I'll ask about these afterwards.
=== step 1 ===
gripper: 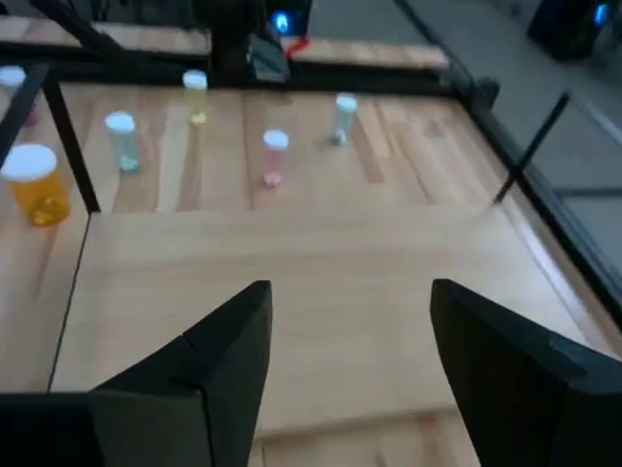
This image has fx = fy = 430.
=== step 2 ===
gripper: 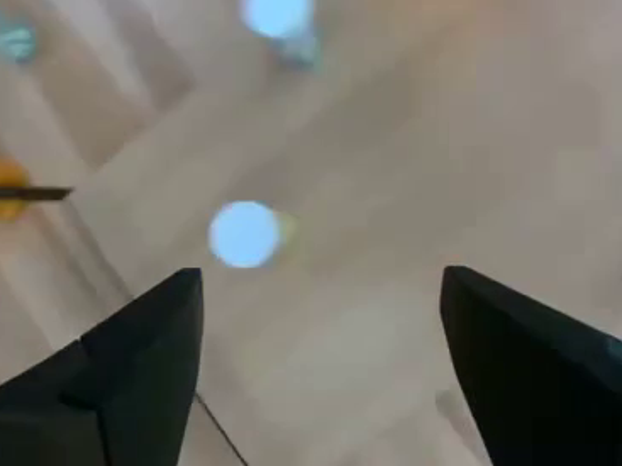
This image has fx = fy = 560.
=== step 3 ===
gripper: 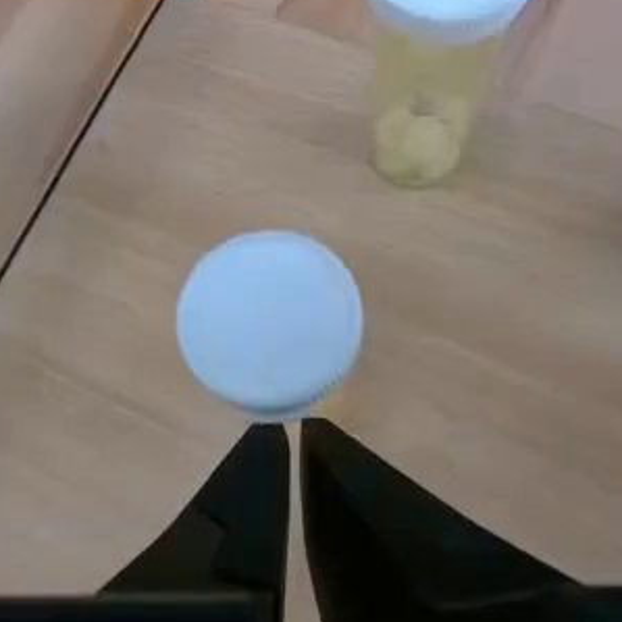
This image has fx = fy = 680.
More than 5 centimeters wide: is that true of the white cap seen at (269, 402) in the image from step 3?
No
